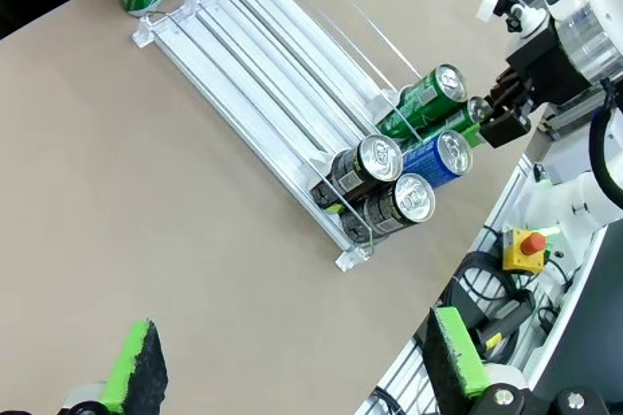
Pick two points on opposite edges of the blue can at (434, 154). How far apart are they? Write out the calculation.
Real span ≈ 5.1 cm
Edge pixels: (427, 139), (448, 181)
Span in the image = √((448 - 427)² + (181 - 139)²) = 47 px
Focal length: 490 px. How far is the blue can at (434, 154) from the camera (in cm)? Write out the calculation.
Depth = focal length · real span / span in the image = 490 · 5.1 / 47 = 53.2 cm
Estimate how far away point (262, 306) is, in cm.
51.8
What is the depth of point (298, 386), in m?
0.51
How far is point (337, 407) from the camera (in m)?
0.51
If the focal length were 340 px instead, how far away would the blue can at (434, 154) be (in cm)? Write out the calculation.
Depth = focal length · real span / span in the image = 340 · 5.1 / 47 = 36.9 cm
